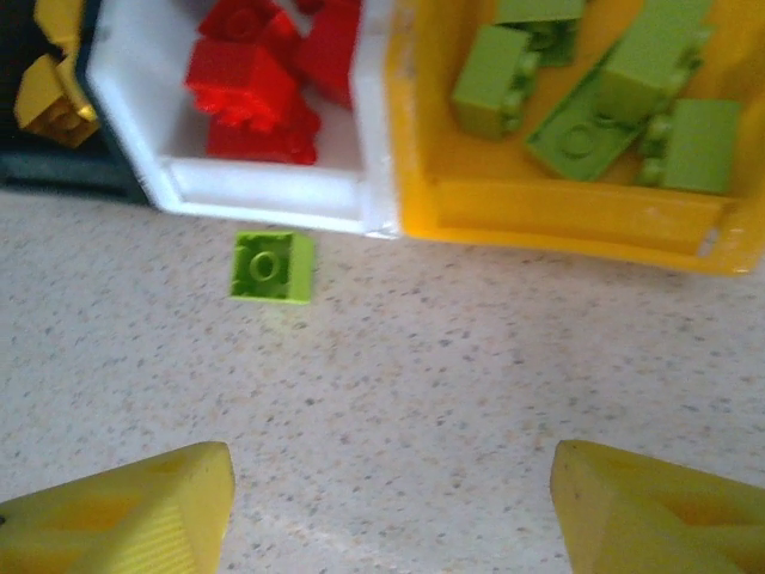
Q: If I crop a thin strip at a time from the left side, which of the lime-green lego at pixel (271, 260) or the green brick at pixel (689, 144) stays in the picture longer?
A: the green brick
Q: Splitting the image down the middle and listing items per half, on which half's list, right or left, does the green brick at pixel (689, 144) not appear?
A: left
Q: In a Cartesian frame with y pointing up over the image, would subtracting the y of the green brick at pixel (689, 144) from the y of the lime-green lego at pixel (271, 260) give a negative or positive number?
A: negative
